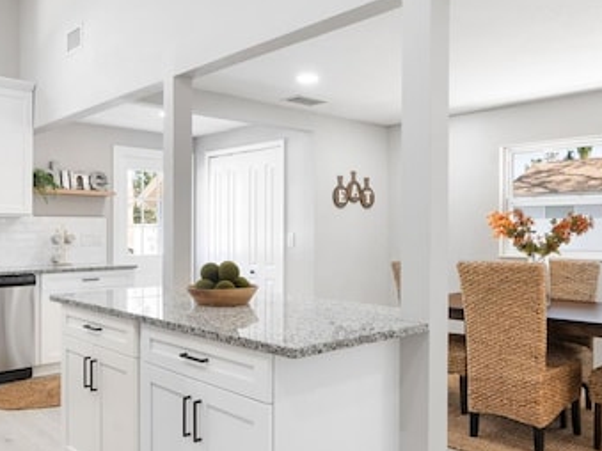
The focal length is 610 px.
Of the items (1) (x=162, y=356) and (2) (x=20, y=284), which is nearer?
(1) (x=162, y=356)

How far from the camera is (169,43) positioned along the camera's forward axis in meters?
3.53

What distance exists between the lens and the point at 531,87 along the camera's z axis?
188 inches

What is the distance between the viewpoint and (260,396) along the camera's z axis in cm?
190

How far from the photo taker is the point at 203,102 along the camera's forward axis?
4.95 metres

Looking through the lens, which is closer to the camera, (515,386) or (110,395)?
(110,395)

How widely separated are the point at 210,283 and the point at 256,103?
293 centimetres

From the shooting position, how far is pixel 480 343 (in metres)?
3.49

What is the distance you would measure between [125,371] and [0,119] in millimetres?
3370

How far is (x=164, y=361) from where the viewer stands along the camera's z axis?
2.36m

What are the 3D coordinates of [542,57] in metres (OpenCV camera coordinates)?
(1.59, -1.11, 3.97)

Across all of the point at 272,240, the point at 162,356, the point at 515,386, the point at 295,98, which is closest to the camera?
the point at 162,356

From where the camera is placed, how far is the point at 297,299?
9.61ft

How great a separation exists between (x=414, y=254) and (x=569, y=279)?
2600 millimetres

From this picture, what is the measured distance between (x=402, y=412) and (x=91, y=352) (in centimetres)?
146

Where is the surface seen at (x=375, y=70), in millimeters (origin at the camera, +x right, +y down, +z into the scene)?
(532, -1107, 4300)

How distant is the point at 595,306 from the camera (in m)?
3.93

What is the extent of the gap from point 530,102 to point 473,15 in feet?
7.46

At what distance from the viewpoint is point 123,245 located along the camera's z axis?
6268 mm

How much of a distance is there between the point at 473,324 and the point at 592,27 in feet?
5.91

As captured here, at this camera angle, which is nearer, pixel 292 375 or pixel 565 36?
pixel 292 375

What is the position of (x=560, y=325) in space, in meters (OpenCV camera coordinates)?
(1.45, 0.56, 3.40)

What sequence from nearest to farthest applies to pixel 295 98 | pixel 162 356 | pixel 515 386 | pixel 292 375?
pixel 292 375
pixel 162 356
pixel 515 386
pixel 295 98
